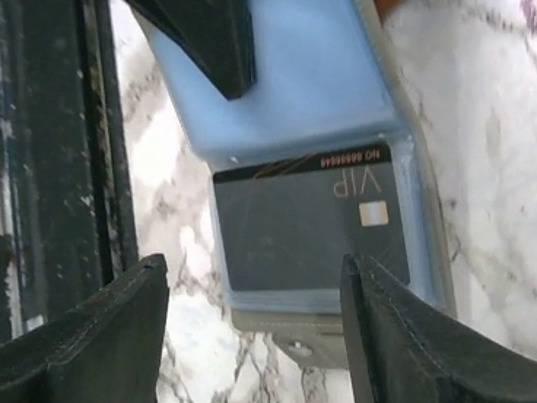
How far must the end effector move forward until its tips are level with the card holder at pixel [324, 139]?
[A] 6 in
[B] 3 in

B

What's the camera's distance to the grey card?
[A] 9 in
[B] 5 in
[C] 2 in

A

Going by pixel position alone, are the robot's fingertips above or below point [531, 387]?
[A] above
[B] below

A

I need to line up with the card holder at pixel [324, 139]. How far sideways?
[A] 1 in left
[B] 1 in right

B

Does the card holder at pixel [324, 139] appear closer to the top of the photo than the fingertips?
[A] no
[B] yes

B

